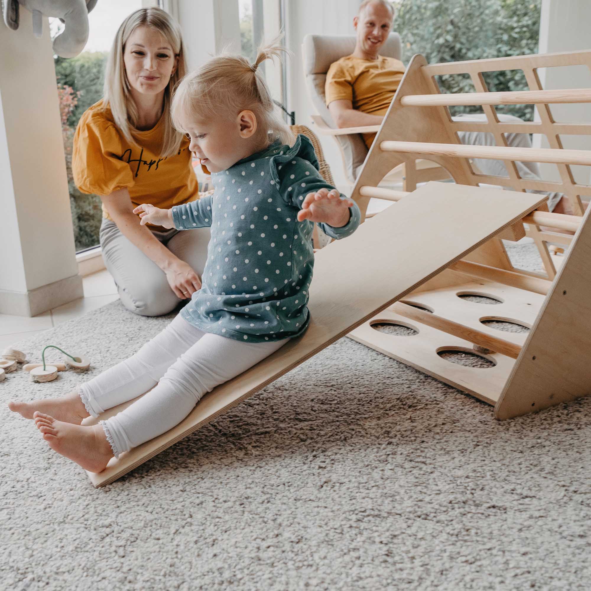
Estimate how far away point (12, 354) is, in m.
1.554
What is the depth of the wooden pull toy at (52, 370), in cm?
149.8
